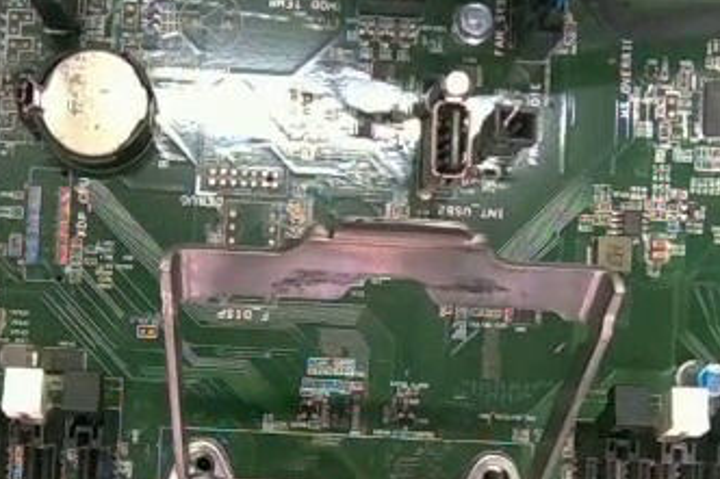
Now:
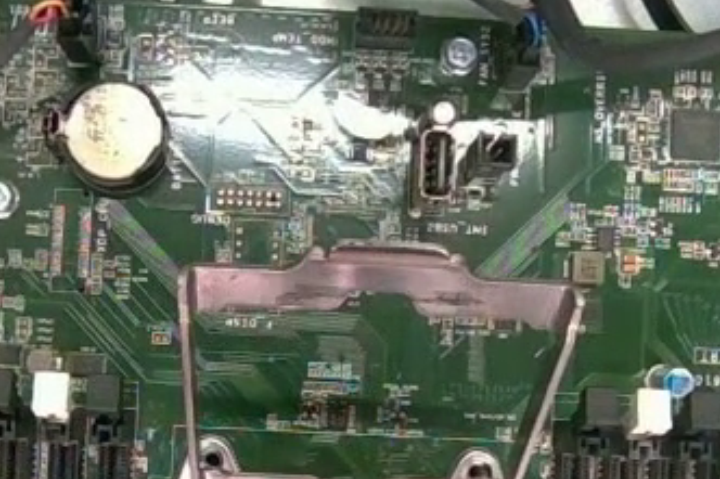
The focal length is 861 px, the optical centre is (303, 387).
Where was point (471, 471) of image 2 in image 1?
[486, 477]
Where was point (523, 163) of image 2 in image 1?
[543, 140]
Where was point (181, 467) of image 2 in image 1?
[168, 472]
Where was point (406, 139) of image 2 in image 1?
[415, 115]
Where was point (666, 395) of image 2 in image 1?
[703, 393]
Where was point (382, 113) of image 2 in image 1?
[389, 86]
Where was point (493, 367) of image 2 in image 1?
[509, 363]
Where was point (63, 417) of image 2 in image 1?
[38, 417]
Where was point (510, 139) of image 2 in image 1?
[530, 113]
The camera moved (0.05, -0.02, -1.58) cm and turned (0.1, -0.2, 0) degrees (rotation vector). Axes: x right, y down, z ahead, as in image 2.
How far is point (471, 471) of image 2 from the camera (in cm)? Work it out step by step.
Match in image 1: (486, 477)
Lens distortion: small
Without the rotation = (486, 477) rotated by (-0.1, 0.2, 0) degrees = (489, 479)
Shift in x = 489 - 471 = 18 px
Pixels from centre = 489 - 303 = 186 px
Depth = (focal length * move right - pixels from centre * move ahead) / shift = (861 * 0.05 - 186 * (-1.58)) / 18 = (43.05 - (-293.88)) / 18 = 336.93 / 18 = 18.7 cm
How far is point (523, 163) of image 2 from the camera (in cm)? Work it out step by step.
Match in image 1: (543, 140)
Lens distortion: small
Without the rotation = (543, 140) rotated by (-0.1, 0.2, 0) degrees = (546, 141)
Shift in x = 546 - 523 = 23 px
Pixels from centre = 546 - 303 = 243 px
Depth = (focal length * move right - pixels from centre * move ahead) / shift = (861 * 0.05 - 243 * (-1.58)) / 23 = (43.05 - (-383.94)) / 23 = 426.99 / 23 = 18.6 cm
